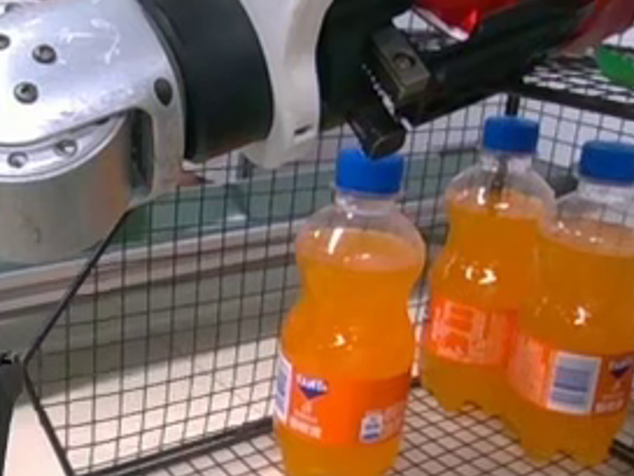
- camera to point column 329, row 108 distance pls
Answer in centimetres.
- 25.9 centimetres
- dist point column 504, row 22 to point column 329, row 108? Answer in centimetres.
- 5.6 centimetres
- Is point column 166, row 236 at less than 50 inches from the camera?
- yes
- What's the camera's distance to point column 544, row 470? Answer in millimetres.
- 464 millimetres
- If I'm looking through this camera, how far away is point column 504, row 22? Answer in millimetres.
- 270 millimetres
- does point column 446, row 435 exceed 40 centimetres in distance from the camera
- yes
